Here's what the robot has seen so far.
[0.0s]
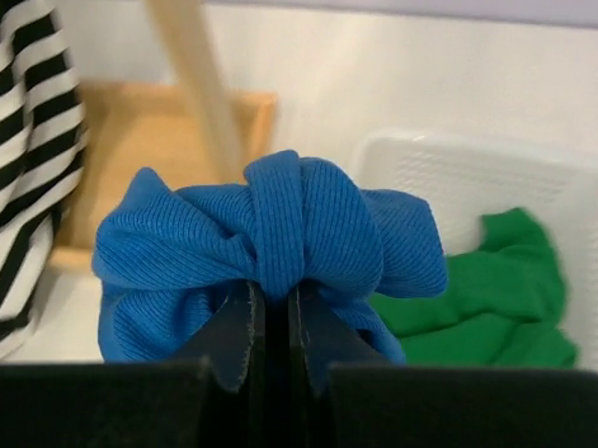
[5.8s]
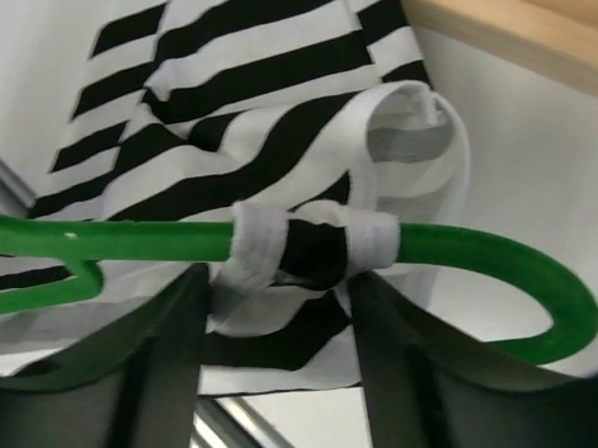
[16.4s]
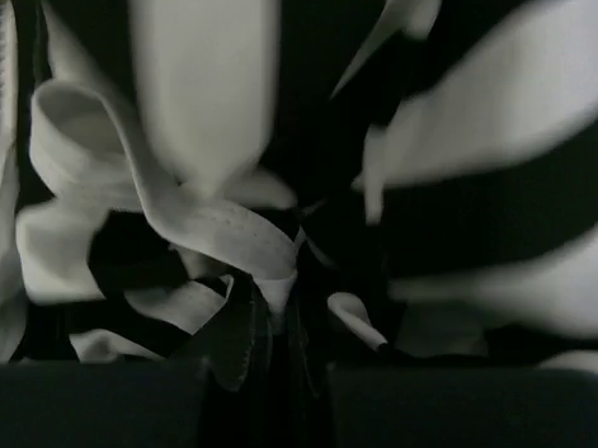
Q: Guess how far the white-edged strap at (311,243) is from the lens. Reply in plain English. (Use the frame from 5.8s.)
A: That's 5.1in.
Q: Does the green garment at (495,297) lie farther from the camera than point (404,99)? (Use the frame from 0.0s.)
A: no
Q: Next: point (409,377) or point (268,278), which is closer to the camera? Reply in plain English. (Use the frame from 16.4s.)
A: Point (409,377), it seems.
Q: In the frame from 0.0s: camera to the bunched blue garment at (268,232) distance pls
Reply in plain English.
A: Roughly 4.7in.
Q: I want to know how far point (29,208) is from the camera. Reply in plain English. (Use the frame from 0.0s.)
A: It's about 20.3in away.
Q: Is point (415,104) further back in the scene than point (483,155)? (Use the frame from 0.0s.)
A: yes
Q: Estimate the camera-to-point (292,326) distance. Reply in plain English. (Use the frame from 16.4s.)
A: About 3.8in.
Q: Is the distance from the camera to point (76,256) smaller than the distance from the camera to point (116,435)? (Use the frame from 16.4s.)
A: no
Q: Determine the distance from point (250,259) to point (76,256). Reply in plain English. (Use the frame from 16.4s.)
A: I'd say 2.0in.
